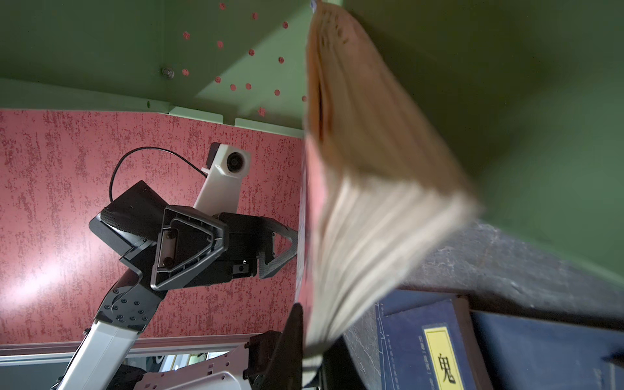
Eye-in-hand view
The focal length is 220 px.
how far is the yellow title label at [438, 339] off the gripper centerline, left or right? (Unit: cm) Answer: Approximately 10.2 centimeters right.
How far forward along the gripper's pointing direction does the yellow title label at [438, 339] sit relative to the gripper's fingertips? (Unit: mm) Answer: Around 44 millimeters to go.
